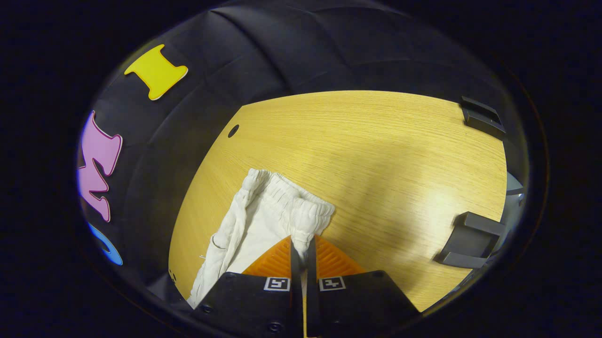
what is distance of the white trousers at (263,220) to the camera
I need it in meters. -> Around 0.172 m.
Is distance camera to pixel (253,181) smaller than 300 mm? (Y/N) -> Y.
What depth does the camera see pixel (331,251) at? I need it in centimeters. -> Around 9.7 cm.
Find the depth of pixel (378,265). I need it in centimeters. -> Around 9.8 cm.
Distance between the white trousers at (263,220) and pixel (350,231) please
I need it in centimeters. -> Around 10.3 cm.
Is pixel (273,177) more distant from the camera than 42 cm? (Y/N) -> N.
